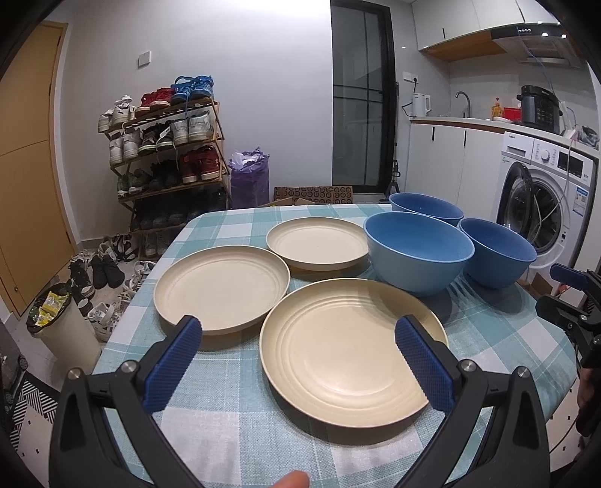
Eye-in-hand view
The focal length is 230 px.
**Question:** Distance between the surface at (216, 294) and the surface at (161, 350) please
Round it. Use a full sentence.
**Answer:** The direct distance between the surface at (216, 294) and the surface at (161, 350) works out to 10 inches.

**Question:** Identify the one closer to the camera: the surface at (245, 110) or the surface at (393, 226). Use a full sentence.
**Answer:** Of the surface at (245, 110) and the surface at (393, 226), the one in front from the camera's view is the surface at (393, 226).

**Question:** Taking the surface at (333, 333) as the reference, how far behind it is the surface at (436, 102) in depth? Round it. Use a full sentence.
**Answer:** How much farther the surface at (436, 102) is than the surface at (333, 333) from the camera: 56 inches.

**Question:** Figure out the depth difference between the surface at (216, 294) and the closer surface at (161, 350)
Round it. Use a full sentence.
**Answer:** Along the optical axis, the surface at (216, 294) is offset behind the surface at (161, 350) by 9 inches.

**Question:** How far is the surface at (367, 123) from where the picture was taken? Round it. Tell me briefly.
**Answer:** The depth of the surface at (367, 123) is 72 inches.

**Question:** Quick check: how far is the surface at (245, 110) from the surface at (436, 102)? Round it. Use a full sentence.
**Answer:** The segment joining the surface at (245, 110) and the surface at (436, 102) has a length of 75 inches.

